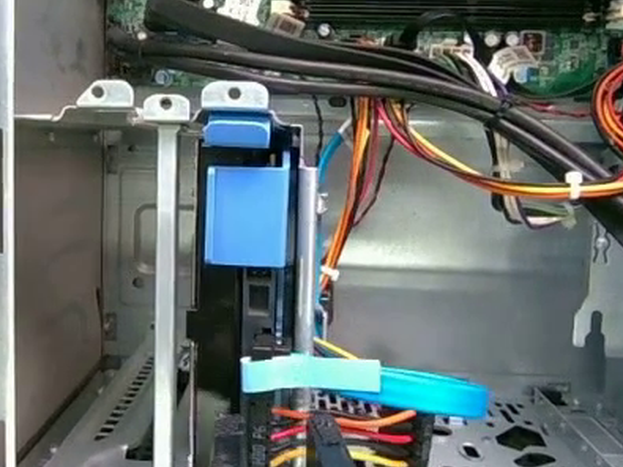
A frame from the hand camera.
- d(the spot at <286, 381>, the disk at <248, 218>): 42 millimeters.
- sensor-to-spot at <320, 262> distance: 255 millimeters.
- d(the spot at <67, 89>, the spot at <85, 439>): 136 millimeters.
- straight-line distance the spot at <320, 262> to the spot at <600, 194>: 102 millimeters.
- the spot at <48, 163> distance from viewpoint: 234 millimeters.
